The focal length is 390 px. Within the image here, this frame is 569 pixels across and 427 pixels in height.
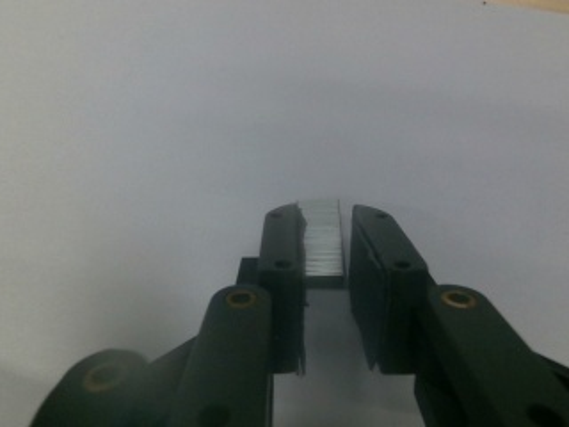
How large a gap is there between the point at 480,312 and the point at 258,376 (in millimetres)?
38

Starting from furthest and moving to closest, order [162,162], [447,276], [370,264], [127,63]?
1. [127,63]
2. [162,162]
3. [447,276]
4. [370,264]

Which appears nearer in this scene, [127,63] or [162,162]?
[162,162]

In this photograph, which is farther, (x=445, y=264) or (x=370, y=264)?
(x=445, y=264)

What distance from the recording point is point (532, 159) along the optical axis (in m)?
0.126

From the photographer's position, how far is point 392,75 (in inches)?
5.72

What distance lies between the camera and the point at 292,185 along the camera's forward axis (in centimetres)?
12.4

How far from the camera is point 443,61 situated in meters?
0.148

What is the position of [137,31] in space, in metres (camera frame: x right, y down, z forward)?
(-0.061, -0.076, 0.161)

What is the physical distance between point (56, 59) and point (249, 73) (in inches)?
3.10

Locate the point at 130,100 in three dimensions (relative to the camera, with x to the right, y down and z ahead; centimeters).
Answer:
(-5.7, -4.2, 14.3)

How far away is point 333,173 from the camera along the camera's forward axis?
4.96 inches

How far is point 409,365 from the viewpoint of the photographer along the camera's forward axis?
71 millimetres

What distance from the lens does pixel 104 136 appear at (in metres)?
0.136

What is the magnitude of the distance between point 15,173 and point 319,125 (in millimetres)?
104

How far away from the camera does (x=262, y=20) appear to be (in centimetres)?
16.2

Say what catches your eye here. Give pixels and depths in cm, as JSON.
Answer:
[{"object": "staple strip", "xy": [322, 242], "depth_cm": 9.4}]

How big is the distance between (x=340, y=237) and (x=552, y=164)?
3.29 inches
